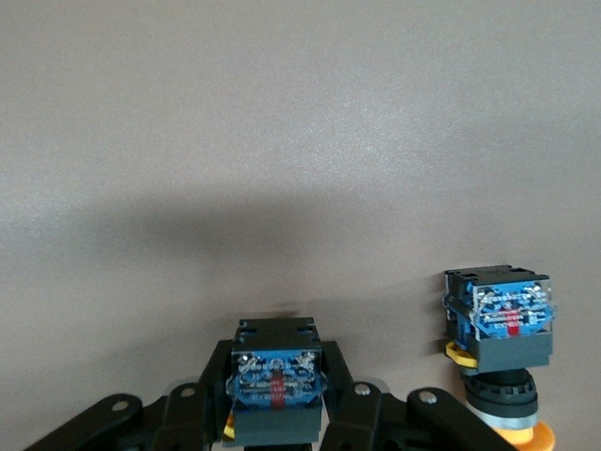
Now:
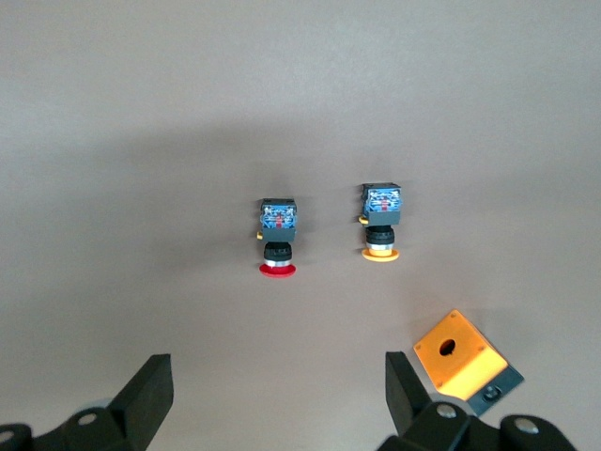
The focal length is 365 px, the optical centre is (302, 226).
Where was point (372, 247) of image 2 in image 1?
[487, 421]
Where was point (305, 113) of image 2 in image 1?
[315, 126]
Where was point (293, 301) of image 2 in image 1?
out of view
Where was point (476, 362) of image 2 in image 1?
out of view
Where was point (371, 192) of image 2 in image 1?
[478, 292]
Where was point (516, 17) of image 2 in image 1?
out of view
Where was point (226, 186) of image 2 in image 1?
[152, 290]
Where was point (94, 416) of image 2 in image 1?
on the gripper
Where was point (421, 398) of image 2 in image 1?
on the gripper
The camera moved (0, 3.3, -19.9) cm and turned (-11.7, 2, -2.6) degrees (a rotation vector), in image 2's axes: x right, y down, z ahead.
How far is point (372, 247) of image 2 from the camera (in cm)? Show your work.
In image 1: (487, 421)
Lens distortion: small
With the camera's turn undone = (487, 421) rotated by (11.7, -2, 2.6) degrees = (450, 338)
Parallax in y = 338 − 247 = 91 px
Pixels from centre = 338 − 226 = 112 px
Depth = (focal length × move down − pixels from centre × move ahead) ÷ parallax = (365 × 3.3 − 112 × (-19.9)) ÷ 91 = (1204.5 − (-2228.8)) ÷ 91 = 3433.3 ÷ 91 = 37.7 cm
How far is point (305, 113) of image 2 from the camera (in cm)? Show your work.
In image 1: (315, 126)
Lens distortion: small
With the camera's turn undone = (315, 126) rotated by (11.7, -2, 2.6) degrees = (309, 40)
Parallax in y = 40 − 113 = -73 px
Pixels from centre = 40 − 226 = -186 px
Depth = (focal length × move down − pixels from centre × move ahead) ÷ parallax = (365 × 3.3 − (-186) × (-19.9)) ÷ (-73) = (1204.5 − 3701.4) ÷ (-73) = -2496.9 ÷ (-73) = 34.2 cm
